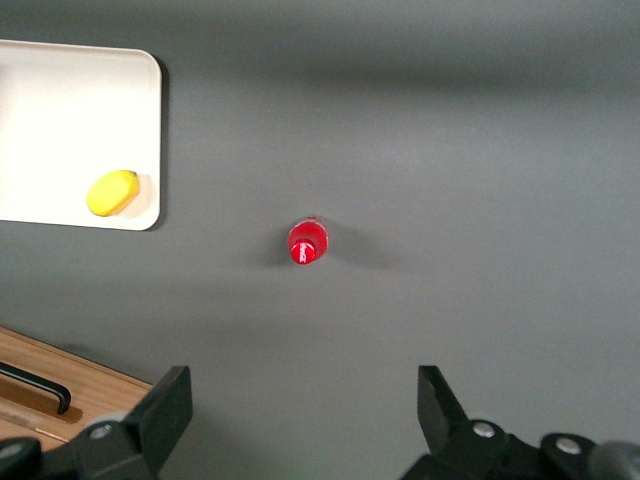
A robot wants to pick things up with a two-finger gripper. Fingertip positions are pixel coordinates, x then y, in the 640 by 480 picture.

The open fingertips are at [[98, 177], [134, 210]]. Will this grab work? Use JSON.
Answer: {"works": true}

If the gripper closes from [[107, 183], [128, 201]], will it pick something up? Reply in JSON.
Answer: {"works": false, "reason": "too_narrow"}

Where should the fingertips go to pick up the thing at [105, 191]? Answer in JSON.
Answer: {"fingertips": [[98, 174], [138, 210]]}

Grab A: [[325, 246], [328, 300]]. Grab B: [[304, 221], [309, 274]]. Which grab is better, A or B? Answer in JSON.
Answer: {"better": "B", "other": "slips"}

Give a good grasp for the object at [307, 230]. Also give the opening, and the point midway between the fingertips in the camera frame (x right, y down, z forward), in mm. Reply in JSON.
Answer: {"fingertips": [[277, 245], [328, 243]], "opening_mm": 60, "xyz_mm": [-25, 5, 451]}

